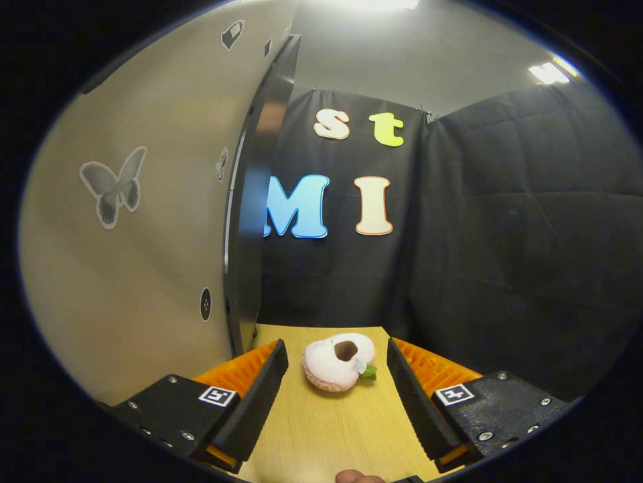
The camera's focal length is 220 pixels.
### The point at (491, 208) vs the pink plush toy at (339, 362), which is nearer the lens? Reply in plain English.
Closer: the pink plush toy at (339, 362)

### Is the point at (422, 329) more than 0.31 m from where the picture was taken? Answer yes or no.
Yes

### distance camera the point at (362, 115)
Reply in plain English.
About 0.954 m.

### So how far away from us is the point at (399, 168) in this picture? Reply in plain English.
Somewhere near 0.937 m.

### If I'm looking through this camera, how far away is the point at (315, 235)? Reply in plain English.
I'd estimate 0.838 m.

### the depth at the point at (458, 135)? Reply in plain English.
I'd say 0.768 m.

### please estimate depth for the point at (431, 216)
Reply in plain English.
0.859 m.

